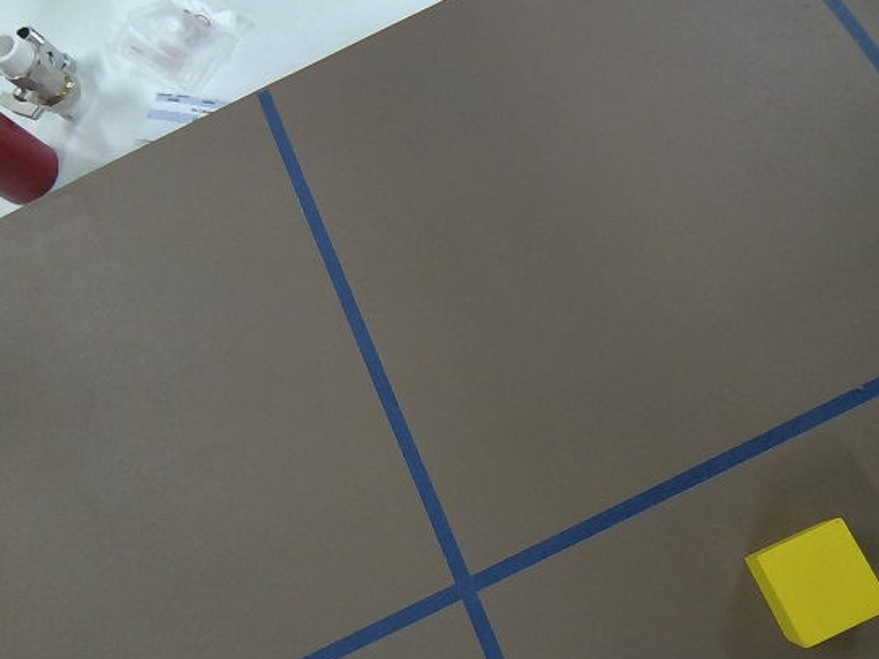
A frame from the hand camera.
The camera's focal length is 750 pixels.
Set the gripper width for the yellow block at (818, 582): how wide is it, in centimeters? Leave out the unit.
5.4
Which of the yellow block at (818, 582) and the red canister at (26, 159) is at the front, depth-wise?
yellow block
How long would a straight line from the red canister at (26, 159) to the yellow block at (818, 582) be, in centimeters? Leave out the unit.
71.2
